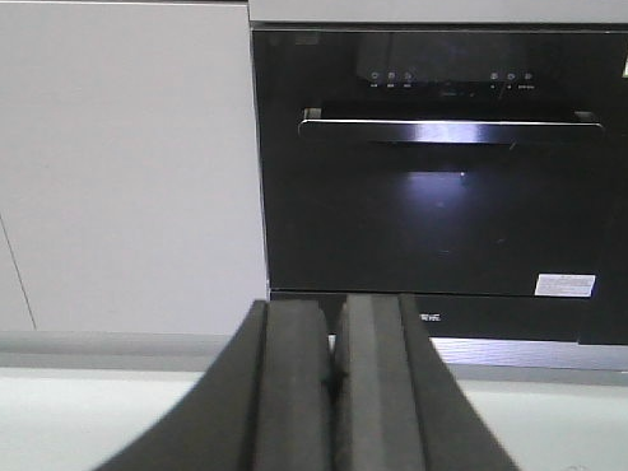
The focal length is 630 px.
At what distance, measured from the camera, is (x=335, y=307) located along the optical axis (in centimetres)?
114.5

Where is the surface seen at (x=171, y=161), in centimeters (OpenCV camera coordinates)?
(-22.6, -11.9, 100.1)

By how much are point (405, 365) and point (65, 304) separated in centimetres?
119.7

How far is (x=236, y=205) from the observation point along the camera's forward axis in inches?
40.93

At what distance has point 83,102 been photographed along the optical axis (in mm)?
955

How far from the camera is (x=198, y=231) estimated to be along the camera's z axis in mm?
1074

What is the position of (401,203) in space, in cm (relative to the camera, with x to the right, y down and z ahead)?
(14.3, -5.2, 101.2)

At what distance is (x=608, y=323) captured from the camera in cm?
115.0

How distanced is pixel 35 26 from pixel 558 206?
838 mm

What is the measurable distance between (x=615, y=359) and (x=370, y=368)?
4.139 ft

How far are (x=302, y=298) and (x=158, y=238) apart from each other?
0.27 m

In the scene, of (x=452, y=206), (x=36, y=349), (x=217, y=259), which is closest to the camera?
(x=452, y=206)

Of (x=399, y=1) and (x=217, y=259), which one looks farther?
(x=217, y=259)

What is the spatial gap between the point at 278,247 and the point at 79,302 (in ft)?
1.29

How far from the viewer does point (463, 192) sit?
0.99 meters

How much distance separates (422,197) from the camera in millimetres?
1005

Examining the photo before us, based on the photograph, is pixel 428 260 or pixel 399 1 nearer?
pixel 399 1

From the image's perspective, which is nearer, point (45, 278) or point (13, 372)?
point (45, 278)

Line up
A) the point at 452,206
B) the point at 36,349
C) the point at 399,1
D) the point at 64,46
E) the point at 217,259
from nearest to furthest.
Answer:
the point at 399,1 < the point at 64,46 < the point at 452,206 < the point at 217,259 < the point at 36,349

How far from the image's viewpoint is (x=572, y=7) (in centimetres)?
82.7

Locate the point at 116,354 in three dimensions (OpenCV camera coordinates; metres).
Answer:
(-0.388, 0.233, 1.283)

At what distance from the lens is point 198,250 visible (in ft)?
3.60

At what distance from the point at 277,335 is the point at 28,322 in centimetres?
124.7
